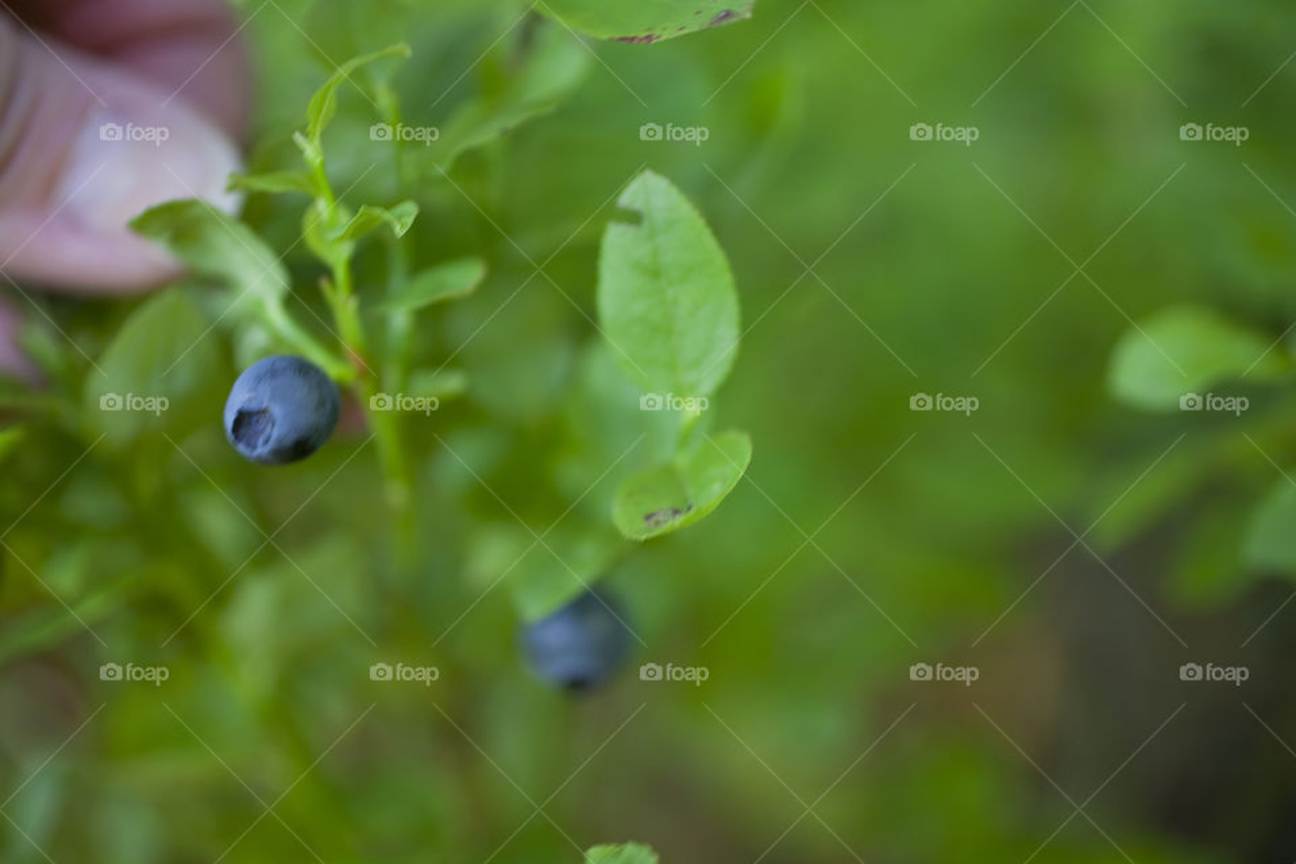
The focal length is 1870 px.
Question: how far between the green stem near x=367, y=374 and the blueberry near x=281, y=411
In cm, please. Just the number.
Answer: 0.7

Question: distance from camera to the blueberry near x=281, y=411 in cm? Just the number.
Answer: 13.1

Question: From this vantage point, how far off is the green leaf near x=666, y=293 in cm? Just the number.
Answer: 12.8

Question: What's the camera depth reading for the green stem near x=367, y=374 in cm? Just the number.
Answer: 13.4

